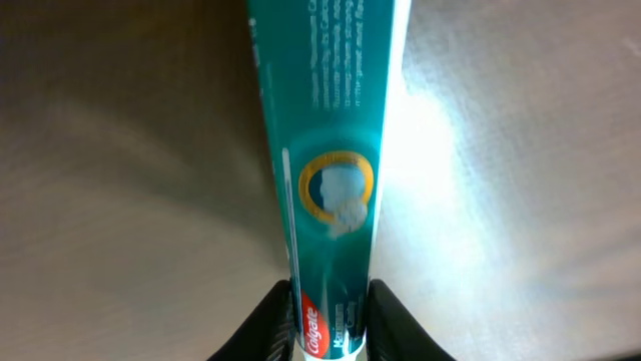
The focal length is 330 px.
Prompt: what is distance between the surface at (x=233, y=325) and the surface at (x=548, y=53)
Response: 153 mm

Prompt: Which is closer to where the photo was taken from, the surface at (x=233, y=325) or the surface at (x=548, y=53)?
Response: the surface at (x=548, y=53)

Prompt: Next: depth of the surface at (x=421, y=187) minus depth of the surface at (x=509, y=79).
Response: 22 mm

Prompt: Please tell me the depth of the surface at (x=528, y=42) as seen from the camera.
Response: 76 mm

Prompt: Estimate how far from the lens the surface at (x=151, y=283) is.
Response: 119 mm

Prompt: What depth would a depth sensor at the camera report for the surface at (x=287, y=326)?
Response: 85 mm

